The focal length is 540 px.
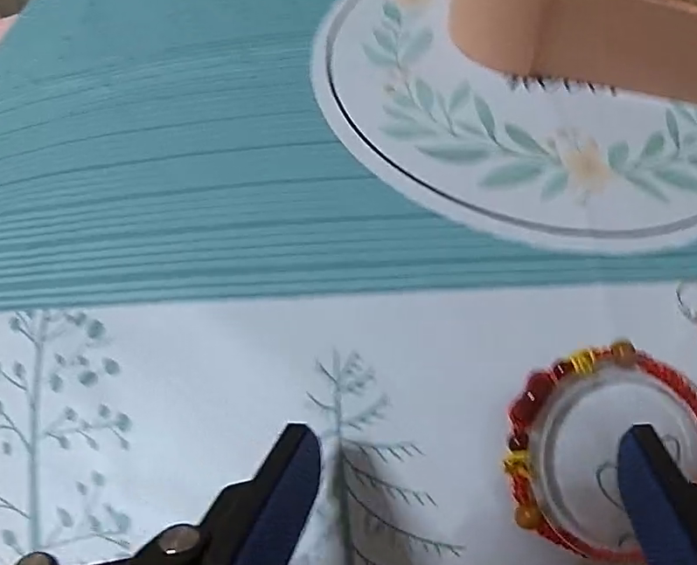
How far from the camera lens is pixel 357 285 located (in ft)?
0.52

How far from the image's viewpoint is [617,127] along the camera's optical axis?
0.18 m

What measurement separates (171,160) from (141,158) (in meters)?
0.01

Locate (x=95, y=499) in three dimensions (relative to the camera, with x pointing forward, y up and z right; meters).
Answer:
(0.137, -0.061, -0.077)

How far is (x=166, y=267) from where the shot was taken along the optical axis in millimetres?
170

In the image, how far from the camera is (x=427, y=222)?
167 mm

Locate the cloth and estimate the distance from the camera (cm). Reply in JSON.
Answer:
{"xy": [134, 196], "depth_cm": 18.7}

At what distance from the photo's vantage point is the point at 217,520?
8.4 centimetres

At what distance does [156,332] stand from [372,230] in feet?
0.24

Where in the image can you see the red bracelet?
(610,449)

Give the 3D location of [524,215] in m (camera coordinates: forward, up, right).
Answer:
(0.164, 0.022, 0.056)

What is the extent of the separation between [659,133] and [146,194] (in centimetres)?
19.5

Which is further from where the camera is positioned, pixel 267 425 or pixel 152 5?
pixel 152 5

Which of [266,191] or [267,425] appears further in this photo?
[266,191]

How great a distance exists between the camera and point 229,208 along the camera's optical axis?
0.18 metres

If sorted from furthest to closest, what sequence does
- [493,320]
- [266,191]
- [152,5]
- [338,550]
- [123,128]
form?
[152,5], [123,128], [266,191], [493,320], [338,550]

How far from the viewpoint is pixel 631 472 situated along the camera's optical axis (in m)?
0.09

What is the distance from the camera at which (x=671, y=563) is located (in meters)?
0.07

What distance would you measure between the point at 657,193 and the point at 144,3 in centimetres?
27.2
